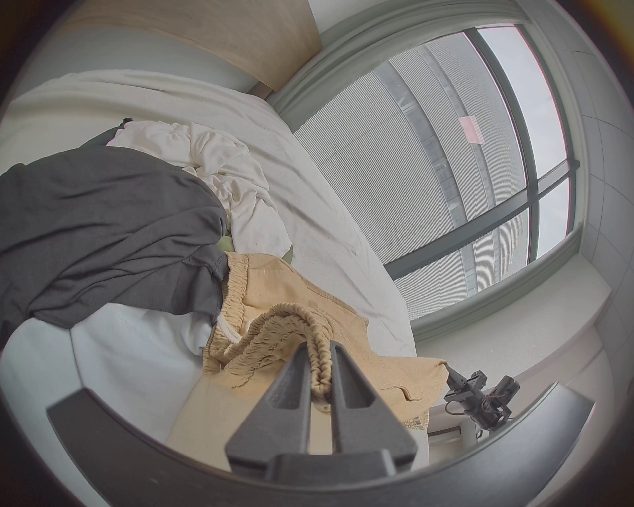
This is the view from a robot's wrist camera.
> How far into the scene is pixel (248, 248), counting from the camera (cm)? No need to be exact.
24 cm or so.
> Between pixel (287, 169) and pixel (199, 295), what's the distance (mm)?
They're about 538 mm apart.
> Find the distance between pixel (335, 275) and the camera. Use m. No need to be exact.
Somewhere near 0.50 m.
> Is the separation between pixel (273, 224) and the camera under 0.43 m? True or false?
true
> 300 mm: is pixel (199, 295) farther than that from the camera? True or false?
false
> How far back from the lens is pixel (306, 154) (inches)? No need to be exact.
It's roughly 36 in from the lens.
